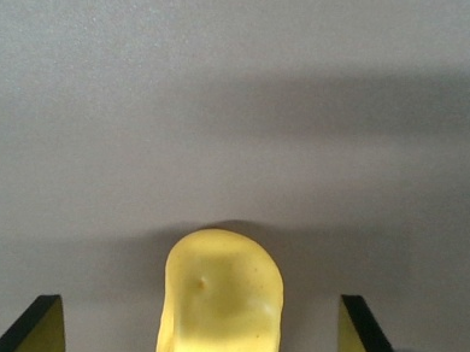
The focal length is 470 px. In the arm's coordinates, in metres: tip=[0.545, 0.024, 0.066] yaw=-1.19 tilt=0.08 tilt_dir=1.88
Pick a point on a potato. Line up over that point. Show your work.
Potato: at (217, 329)
Going straight down, the gripper lands at: (209, 303)
Gap right in the image ≈ 0.003 m
Gap up in the image ≈ -0.010 m
Image right, in the arm's axes = (cos(yaw), sin(yaw)) = (cos(-1.19), sin(-1.19)) = (0.372, -0.928)
Image up, in the arm's axes = (-sin(yaw), cos(yaw)) = (0.928, 0.372)
Move = gap right × image right + gap up × image up = 0.003 × (0.372, -0.928) + (-0.010) × (0.928, 0.372) = (-0.008, -0.007) m
Target = tip + move = (0.545, 0.024) + (-0.008, -0.007) = (0.537, 0.017) m
Distance to move = √((-0.008)² + (-0.007)²) = 0.011 m
Lined up already (within 0.02 m)? 0.011 < 0.02, so yes
